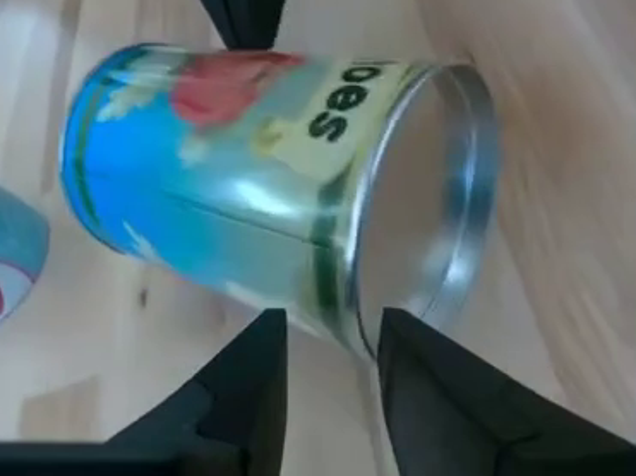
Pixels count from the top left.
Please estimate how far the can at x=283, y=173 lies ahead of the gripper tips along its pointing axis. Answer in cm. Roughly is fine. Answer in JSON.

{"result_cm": 1}

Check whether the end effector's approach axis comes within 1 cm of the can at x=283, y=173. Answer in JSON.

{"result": false}

